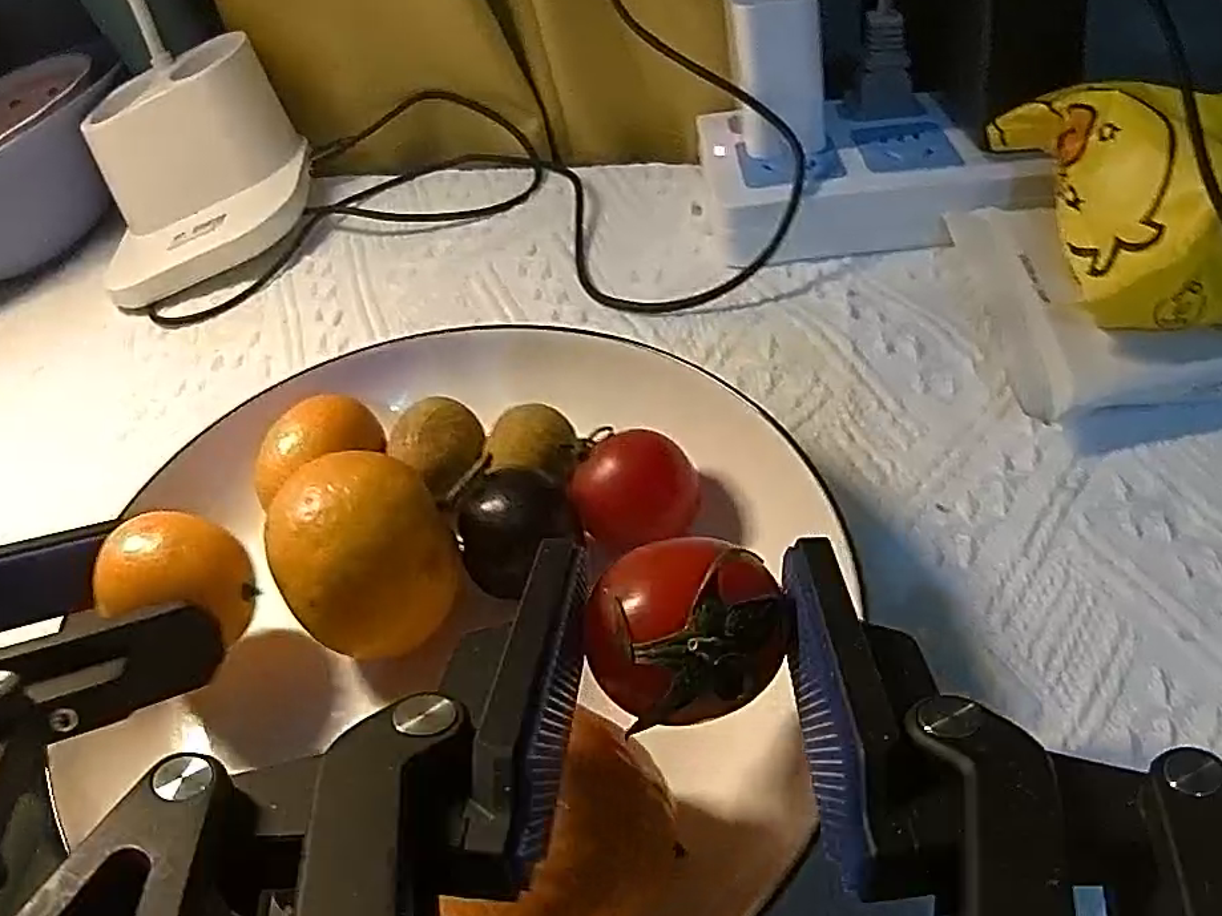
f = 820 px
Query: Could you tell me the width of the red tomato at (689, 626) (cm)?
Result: 2.8 centimetres
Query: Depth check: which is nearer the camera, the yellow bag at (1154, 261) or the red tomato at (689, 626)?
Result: The red tomato
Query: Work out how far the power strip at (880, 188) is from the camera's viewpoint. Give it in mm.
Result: 258 millimetres
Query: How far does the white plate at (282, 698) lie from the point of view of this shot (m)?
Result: 0.157 metres
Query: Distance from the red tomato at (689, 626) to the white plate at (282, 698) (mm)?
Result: 113 millimetres
